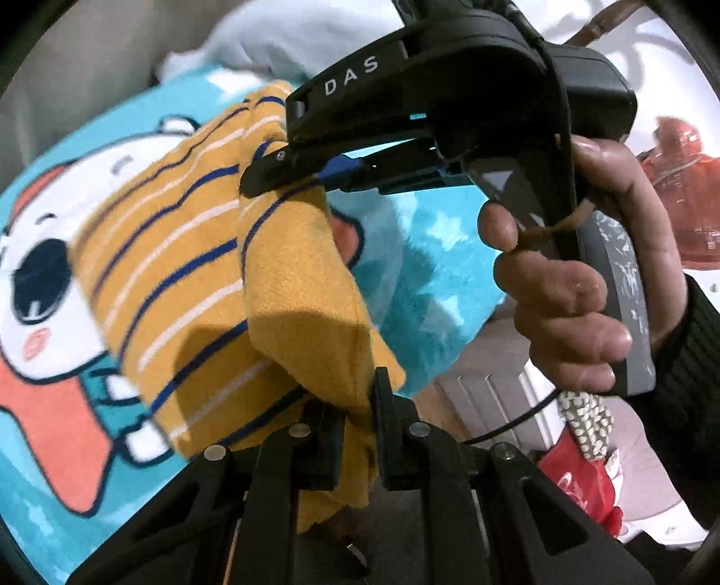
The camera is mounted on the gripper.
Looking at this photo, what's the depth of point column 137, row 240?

13.8 cm

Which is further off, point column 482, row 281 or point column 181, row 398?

Point column 482, row 281

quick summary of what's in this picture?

A hand holds a black gripper tool against a mustard striped cloth, with another pair of black jaws at the cloth in the foreground.

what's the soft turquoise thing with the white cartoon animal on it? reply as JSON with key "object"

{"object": "blanket"}

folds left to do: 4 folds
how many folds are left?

There are 4 folds left to do.

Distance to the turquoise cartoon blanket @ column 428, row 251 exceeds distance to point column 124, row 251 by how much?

14.6 cm

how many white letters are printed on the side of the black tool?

Three letters

